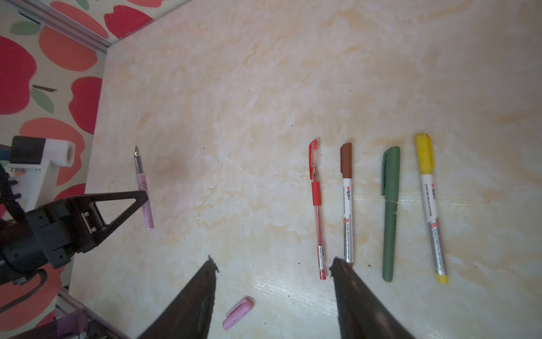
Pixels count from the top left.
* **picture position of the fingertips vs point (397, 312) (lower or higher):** higher
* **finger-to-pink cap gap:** 0.242 m
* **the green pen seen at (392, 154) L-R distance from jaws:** right 0.137 m
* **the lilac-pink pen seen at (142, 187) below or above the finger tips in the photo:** above
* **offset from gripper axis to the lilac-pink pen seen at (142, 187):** left 0.205 m, down 0.082 m
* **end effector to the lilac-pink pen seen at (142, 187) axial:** 0.190 m
